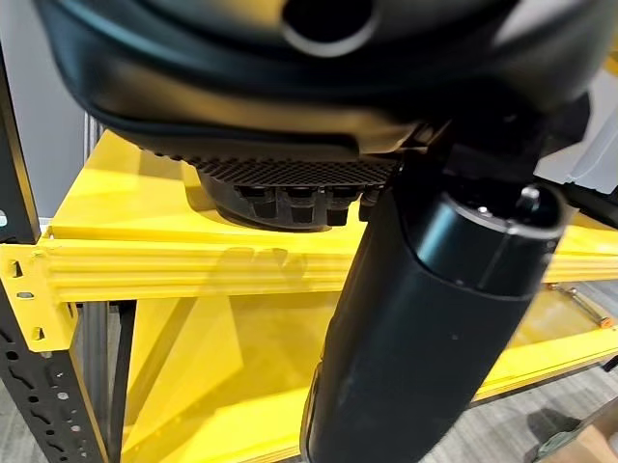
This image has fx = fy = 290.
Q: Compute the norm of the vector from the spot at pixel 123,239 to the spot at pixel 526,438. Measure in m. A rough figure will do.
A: 0.95 m.
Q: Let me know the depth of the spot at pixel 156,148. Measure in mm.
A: 64 mm.
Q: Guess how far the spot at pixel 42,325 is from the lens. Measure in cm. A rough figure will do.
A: 20 cm.
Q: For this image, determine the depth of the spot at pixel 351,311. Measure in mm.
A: 68 mm.
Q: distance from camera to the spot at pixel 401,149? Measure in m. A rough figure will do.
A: 0.06 m.
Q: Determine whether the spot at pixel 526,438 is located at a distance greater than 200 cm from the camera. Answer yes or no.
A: No.
